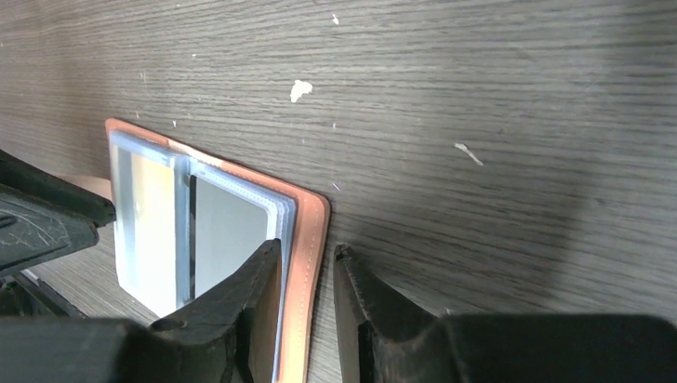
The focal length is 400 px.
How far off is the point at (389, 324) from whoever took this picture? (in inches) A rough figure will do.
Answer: Its depth is about 3 in.
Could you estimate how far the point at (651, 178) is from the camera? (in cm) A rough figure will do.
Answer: The camera is 9 cm from the point at (651, 178).
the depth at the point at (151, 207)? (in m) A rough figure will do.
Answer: I'd estimate 0.21 m.
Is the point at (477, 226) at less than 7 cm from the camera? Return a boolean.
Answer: false
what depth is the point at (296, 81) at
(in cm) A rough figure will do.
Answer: It's 15 cm away.
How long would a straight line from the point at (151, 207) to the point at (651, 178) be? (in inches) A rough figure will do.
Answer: ~8 in
